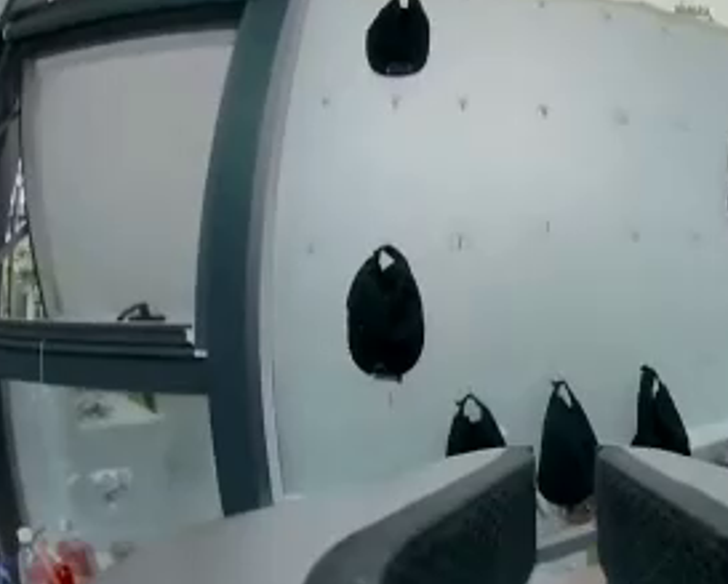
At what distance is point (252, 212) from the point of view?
80.4cm

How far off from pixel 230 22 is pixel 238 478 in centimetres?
97.5

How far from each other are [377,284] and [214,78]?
0.664 m

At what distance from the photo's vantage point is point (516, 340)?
2.570 ft

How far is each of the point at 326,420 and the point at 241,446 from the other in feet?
0.546

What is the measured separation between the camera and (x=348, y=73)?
88.4 cm

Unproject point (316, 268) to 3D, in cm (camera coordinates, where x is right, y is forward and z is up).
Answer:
(-9.5, 86.2, 4.7)

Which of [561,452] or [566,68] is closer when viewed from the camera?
[561,452]

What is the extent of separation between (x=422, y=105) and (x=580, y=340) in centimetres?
62.2

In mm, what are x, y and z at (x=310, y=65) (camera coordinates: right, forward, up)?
(-153, 900, 502)

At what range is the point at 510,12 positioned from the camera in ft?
2.744

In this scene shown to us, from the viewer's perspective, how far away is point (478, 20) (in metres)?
0.847

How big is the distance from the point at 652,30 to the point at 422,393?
111.8 centimetres

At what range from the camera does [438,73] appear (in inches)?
33.52

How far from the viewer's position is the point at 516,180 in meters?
0.804

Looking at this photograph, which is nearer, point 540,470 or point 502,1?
point 540,470

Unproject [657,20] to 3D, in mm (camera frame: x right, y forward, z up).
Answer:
(741, 766, 784)

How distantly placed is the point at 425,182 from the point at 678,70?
0.772 metres

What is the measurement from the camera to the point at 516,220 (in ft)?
2.623

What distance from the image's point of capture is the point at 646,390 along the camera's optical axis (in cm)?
71.1
